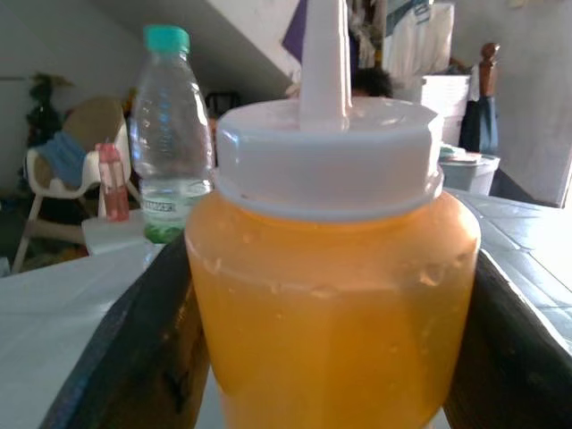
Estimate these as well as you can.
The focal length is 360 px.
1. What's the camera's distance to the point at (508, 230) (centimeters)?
The depth is 46.2 centimeters.
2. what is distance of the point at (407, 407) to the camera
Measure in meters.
About 0.062 meters.
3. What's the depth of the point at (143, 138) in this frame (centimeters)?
About 26.8 centimeters from the camera.
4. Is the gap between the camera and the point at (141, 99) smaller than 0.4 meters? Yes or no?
Yes
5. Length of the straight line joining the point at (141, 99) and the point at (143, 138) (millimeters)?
Best guess: 28 millimeters.
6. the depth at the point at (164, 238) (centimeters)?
Its depth is about 28.1 centimeters.
